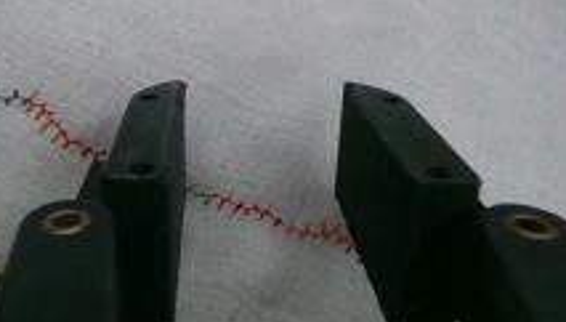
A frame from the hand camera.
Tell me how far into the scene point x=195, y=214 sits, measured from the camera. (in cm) 10.5 centimetres.
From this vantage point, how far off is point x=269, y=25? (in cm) 14.5 centimetres.
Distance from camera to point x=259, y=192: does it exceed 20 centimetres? Nope.
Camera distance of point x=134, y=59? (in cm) 12.0 centimetres.
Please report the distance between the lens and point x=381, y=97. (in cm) 9.6 centimetres.
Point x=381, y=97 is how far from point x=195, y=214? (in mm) 39 millimetres.
